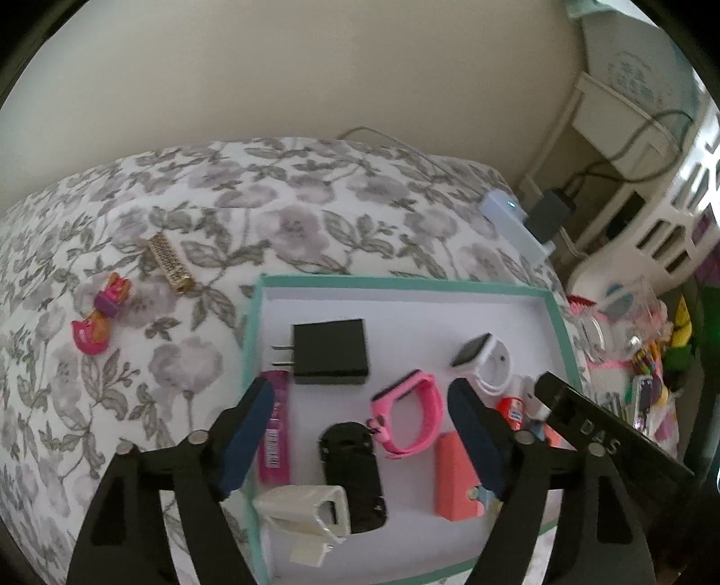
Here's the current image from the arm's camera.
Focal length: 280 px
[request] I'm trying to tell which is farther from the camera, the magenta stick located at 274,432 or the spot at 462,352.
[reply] The spot at 462,352
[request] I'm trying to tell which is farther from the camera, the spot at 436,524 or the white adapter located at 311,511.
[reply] The spot at 436,524
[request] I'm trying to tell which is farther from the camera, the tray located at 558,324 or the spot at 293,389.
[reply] The tray located at 558,324
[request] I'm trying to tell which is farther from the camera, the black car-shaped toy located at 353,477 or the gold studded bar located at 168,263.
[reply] The gold studded bar
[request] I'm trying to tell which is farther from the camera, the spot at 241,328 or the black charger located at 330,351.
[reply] The spot at 241,328
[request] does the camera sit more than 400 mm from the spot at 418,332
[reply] No
